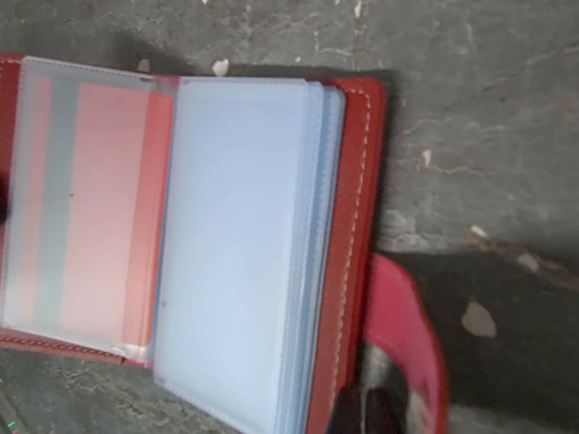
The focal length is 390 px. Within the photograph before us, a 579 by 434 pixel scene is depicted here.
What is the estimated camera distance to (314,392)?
0.108 metres

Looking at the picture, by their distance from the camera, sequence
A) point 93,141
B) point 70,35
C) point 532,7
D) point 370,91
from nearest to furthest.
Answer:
point 532,7, point 370,91, point 93,141, point 70,35

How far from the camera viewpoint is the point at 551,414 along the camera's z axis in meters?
0.075

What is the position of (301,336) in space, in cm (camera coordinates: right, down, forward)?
(0.4, 2.9, 10.7)

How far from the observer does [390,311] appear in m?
0.097

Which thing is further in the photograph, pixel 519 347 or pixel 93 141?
pixel 93 141

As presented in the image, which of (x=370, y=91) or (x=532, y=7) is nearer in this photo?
(x=532, y=7)

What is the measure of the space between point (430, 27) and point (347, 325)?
0.073 meters

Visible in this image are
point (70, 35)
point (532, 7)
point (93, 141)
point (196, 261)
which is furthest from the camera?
point (70, 35)

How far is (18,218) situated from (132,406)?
3.28 inches

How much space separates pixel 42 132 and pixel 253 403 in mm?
119

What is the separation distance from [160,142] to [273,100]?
0.178ft

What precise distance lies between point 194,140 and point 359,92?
6.0 centimetres

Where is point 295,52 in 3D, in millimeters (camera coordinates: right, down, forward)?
(2, -47, 118)

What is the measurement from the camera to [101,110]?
6.00 inches

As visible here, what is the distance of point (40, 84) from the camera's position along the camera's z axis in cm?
15.9

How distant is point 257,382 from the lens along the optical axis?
11.7 cm

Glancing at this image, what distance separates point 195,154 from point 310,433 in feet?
0.274

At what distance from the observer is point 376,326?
3.97 inches

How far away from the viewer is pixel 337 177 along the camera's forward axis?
101 millimetres

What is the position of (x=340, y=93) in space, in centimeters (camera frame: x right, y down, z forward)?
(1.3, -3.0, 9.8)

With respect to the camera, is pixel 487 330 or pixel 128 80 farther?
pixel 128 80

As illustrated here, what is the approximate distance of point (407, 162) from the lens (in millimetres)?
94
